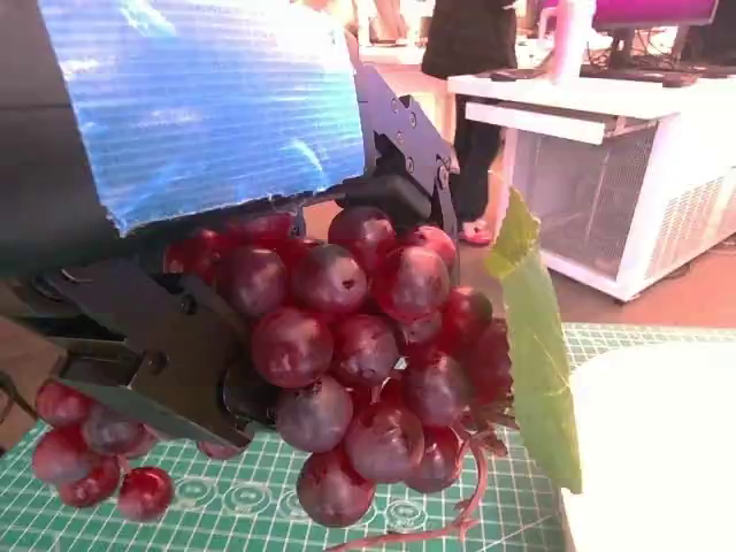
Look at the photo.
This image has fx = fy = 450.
<question>Does the gap between the lens and the spot at pixel [720, 420] exceed 16 inches? Answer yes or no.</question>
<answer>No</answer>
<question>Does the gap between the lens and the spot at pixel [730, 405] exceed 5.4 inches? Answer yes or no.</question>
<answer>Yes</answer>
<question>Does the gap between the lens and the spot at pixel [717, 383] exceed 5 inches? Answer yes or no.</question>
<answer>Yes</answer>
<question>Does the gap between the lens and the spot at pixel [618, 328] exceed 40 inches? Answer yes or no.</question>
<answer>No</answer>
<question>Does the gap between the lens and the spot at pixel [651, 430] exceed 20 inches? Answer yes or no.</question>
<answer>No</answer>
<question>Does the gap between the lens and the spot at pixel [512, 461] exceed 20 inches? Answer yes or no.</question>
<answer>No</answer>
<question>how far away is the spot at pixel [512, 461] from the spot at pixel [720, 420]
Roughly is fine.</question>
<answer>The distance of the spot at pixel [720, 420] from the spot at pixel [512, 461] is about 5 inches.</answer>
